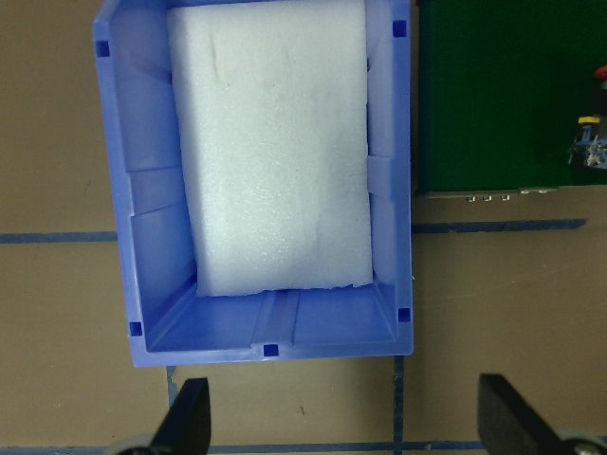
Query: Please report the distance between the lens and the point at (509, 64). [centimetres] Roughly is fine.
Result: I'd say 35 cm.
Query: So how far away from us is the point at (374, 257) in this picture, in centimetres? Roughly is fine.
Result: 40 cm from the camera.
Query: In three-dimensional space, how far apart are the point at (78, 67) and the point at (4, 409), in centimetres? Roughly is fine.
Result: The distance is about 38 cm.
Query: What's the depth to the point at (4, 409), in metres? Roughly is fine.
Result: That's 0.49 m.
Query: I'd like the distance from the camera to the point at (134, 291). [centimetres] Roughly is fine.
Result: Roughly 32 cm from the viewpoint.
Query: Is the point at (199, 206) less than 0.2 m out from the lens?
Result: no
